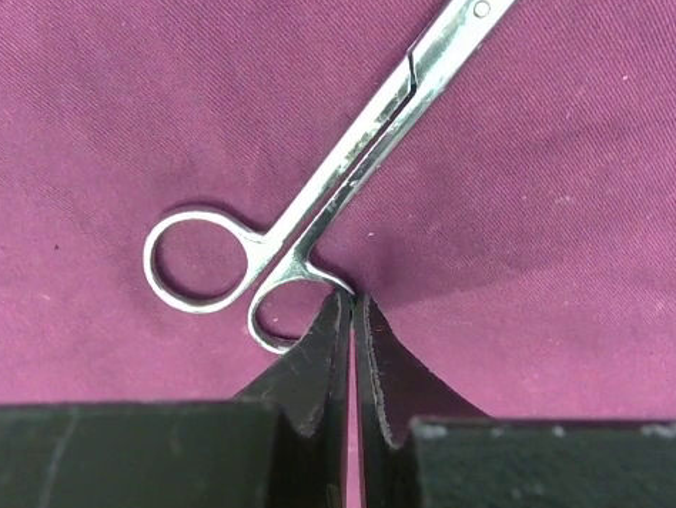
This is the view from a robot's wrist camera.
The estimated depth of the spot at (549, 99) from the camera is 0.116 m.
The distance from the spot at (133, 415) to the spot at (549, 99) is 0.108 m.
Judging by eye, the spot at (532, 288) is 0.147 m from the camera.
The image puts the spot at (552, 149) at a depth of 0.124 m.
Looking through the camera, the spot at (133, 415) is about 0.034 m away.
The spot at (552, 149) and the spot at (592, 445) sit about 0.104 m from each other.
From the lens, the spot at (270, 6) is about 0.107 m away.
